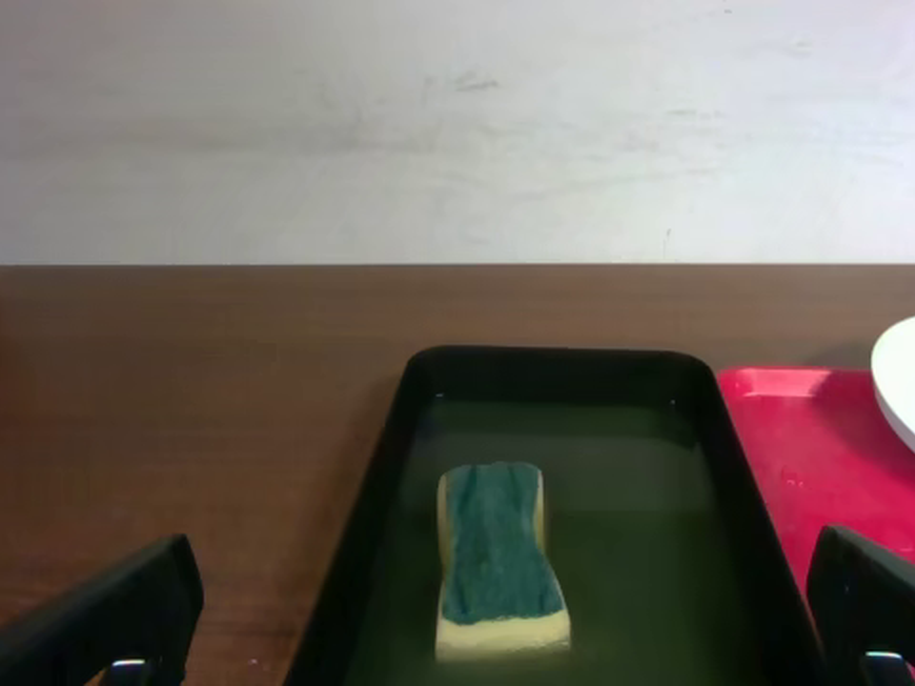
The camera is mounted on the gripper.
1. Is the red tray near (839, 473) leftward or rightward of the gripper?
Right.
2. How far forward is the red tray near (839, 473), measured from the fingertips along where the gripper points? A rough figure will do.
8 inches.
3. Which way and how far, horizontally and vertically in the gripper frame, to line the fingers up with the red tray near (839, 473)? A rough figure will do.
7 inches to the right, 6 inches down.
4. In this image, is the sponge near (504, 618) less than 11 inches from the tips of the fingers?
Yep.
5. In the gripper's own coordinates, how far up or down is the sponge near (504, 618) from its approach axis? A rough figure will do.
5 inches down.
